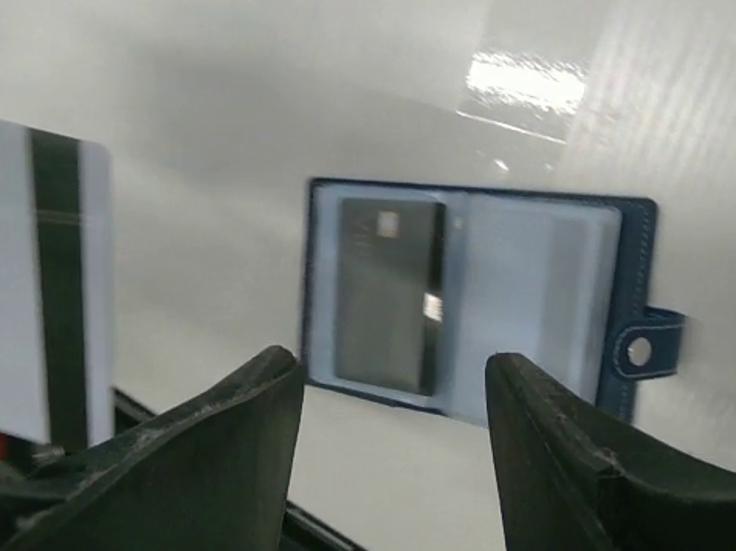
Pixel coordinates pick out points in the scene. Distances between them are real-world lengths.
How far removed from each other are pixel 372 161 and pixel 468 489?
15.8 centimetres

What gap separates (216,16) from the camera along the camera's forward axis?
0.320m

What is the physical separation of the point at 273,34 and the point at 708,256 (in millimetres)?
223

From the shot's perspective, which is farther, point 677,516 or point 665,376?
point 665,376

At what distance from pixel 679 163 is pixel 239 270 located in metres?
0.217

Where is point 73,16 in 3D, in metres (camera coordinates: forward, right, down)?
(0.372, -0.174, -0.154)

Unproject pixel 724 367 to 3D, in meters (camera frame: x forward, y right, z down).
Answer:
(0.219, 0.135, 0.035)

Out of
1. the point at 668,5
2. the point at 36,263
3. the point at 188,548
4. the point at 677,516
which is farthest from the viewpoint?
the point at 668,5

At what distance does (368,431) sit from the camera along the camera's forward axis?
299mm

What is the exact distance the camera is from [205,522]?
79mm

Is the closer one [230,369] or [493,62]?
[493,62]

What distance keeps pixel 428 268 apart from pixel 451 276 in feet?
0.037

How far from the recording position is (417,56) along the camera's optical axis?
0.268m

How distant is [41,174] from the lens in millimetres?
131

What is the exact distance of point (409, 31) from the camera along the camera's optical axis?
269 mm

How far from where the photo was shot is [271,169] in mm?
312

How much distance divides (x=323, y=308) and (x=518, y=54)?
0.143 metres

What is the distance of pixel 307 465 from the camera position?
31.9cm

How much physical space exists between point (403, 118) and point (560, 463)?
21.7cm

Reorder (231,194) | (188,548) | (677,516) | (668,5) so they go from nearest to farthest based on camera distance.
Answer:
(677,516), (188,548), (668,5), (231,194)

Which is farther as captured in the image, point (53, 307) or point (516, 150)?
point (516, 150)

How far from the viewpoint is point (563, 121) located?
240 millimetres

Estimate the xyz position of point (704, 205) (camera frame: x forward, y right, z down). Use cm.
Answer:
(21.8, 12.5, -2.6)
